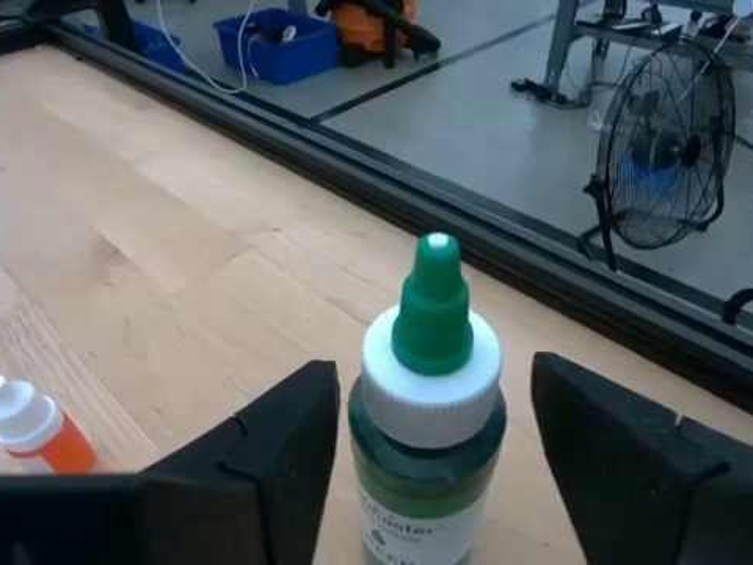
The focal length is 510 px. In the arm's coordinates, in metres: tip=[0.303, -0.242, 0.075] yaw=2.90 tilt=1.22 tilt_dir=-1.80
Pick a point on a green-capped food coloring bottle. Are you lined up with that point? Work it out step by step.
Green-capped food coloring bottle: at (432, 411)
Going straight down, the gripper lands at: (439, 372)
Offset right in the image ≈ -0.003 m
Offset up in the image ≈ -0.015 m
Image right, in the arm's axes = (cos(yaw), sin(yaw)) = (cos(2.90), sin(2.90)) = (-0.971, 0.239)
Image up, in the arm's axes = (-sin(yaw), cos(yaw)) = (-0.239, -0.971)
Move = offset right * image right + offset up * image up = -0.003 * (-0.971, 0.239) + (-0.015) * (-0.239, -0.971) = (0.006, 0.014) m
Goal = tip + move = (0.303, -0.242) + (0.006, 0.014) = (0.309, -0.228) m
Length of the move = sqrt(0.006^2 + 0.014^2) = 0.015 m
Lined up (within 0.02 m)? 0.015 < 0.02, so yes
